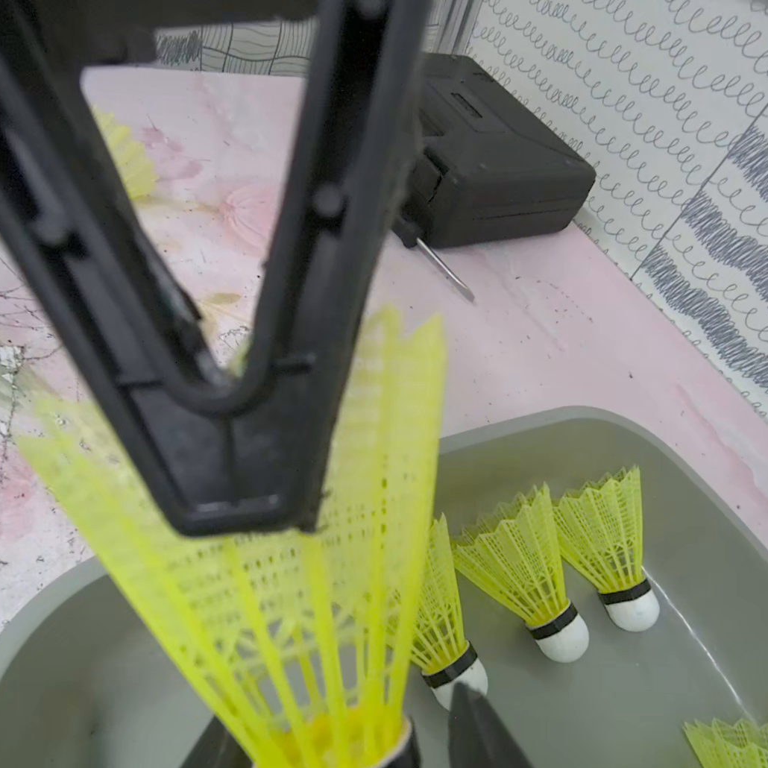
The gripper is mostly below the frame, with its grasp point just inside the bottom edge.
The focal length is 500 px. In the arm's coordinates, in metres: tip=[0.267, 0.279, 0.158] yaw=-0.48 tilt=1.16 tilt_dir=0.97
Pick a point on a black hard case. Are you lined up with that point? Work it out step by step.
Black hard case: at (497, 177)
Where the gripper would land if lowered vertically: (349, 723)
Error right in the image ≈ 0.143 m
Error up in the image ≈ 0.407 m
Image right, in the arm's axes = (cos(yaw), sin(yaw)) = (cos(-0.48), sin(-0.48)) = (0.887, -0.462)
Image up, in the arm's axes = (-sin(yaw), cos(yaw)) = (0.462, 0.887)
Move = error right × image right + error up × image up = 0.143 × (0.887, -0.462) + 0.407 × (0.462, 0.887) = (0.315, 0.295) m
Target = tip + move = (0.267, 0.279) + (0.315, 0.295) = (0.582, 0.574) m
Distance to move = √(0.315² + 0.295²) = 0.432 m
Lined up (within 0.02 m)? 0.432 ≥ 0.02, so no
